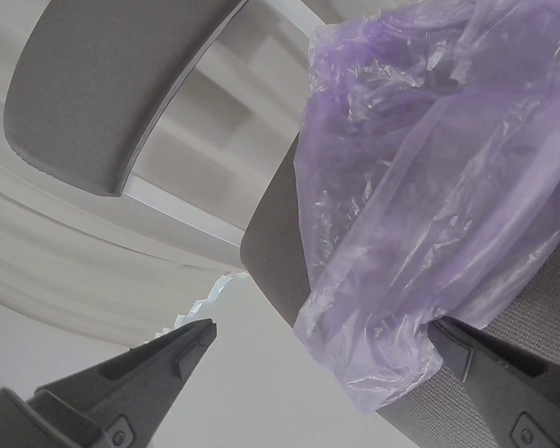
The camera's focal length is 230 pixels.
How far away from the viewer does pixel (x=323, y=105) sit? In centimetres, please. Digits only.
19.5
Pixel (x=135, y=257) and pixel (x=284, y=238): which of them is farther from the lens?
pixel (x=135, y=257)
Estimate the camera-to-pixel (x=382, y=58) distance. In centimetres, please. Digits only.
16.8
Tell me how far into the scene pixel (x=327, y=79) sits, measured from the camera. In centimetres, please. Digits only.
20.0
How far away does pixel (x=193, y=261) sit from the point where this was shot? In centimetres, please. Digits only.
95.3
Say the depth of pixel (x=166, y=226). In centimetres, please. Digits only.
69.3
